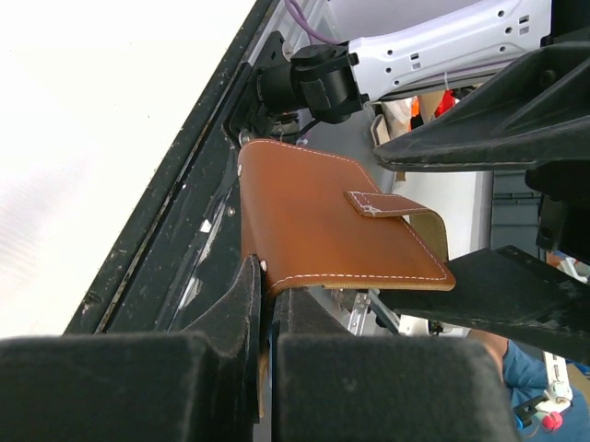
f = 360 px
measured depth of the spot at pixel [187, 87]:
40 centimeters
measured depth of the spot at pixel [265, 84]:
48 centimeters
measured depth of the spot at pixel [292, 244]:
13 centimeters
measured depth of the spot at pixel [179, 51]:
39 centimeters
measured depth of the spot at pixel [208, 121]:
43 centimeters
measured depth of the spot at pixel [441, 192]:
261 centimeters
